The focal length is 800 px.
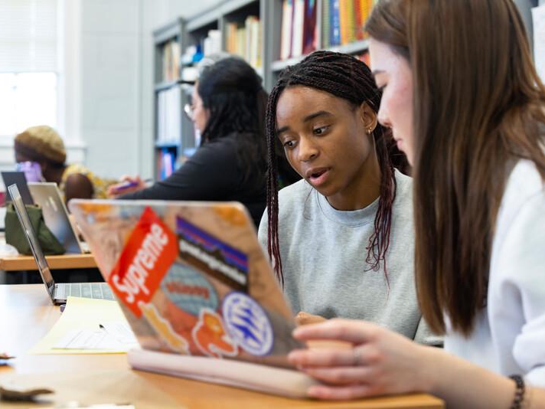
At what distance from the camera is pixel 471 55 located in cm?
89

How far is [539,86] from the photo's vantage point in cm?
91

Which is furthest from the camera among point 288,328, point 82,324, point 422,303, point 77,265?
point 77,265

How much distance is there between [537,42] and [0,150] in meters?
4.17

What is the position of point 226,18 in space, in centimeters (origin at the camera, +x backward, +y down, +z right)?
(-430, -99, -24)

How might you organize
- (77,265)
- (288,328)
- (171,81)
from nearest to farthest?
(288,328)
(77,265)
(171,81)

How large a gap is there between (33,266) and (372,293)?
130 centimetres

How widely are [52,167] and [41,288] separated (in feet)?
6.45

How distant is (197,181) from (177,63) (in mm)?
2551

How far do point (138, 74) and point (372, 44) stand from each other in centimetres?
487

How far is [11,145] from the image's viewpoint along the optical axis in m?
5.48

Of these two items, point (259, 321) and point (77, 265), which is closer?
point (259, 321)

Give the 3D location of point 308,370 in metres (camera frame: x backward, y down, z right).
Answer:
(-0.73, 0.15, 0.03)

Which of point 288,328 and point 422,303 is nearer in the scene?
point 288,328

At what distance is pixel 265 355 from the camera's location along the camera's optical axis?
0.76 metres

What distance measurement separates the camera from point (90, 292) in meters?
1.70

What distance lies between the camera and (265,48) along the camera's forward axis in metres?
3.74

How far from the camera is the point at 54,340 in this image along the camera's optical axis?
1.21 m

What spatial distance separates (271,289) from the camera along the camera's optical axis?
0.72 metres

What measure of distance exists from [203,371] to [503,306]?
0.32 metres

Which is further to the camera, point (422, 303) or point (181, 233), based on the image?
point (422, 303)

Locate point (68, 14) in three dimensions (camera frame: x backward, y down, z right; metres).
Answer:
(-5.52, -1.31, -1.40)

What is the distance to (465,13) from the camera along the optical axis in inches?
35.0
